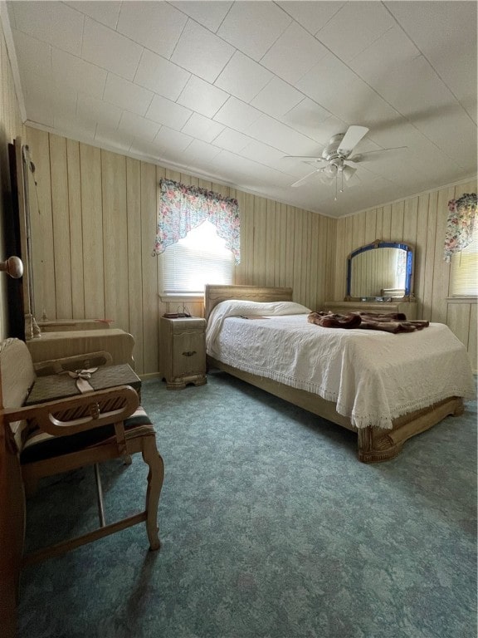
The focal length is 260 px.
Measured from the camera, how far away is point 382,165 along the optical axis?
299 cm

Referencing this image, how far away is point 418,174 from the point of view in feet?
10.6

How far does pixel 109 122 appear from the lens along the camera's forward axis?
230 centimetres

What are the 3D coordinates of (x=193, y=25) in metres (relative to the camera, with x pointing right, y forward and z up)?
(-0.25, 1.46, 1.65)

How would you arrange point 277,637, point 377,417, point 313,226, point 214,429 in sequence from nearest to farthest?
point 277,637, point 377,417, point 214,429, point 313,226

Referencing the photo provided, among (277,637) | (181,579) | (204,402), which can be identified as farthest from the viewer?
(204,402)

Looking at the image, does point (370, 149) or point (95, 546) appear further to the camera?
point (370, 149)

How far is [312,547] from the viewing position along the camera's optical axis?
40.2 inches

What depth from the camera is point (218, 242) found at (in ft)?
11.6

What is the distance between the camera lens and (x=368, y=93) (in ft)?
6.33

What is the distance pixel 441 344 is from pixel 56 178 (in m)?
3.68

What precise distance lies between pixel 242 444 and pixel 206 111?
2603 mm

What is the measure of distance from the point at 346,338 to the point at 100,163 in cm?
290

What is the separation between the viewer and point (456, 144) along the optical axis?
2.59 m

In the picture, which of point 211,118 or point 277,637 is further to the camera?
point 211,118

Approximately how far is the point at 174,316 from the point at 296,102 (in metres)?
2.27

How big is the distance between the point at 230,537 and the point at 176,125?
2.98 meters

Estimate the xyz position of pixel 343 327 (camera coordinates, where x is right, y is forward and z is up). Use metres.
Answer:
(0.82, 2.05, -0.07)

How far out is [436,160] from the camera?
290 centimetres

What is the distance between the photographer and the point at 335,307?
182 inches

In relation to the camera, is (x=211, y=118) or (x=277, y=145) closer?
(x=211, y=118)

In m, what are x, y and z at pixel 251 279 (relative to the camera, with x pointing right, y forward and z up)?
(0.19, 3.91, 0.59)

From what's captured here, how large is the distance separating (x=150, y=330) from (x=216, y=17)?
260 centimetres
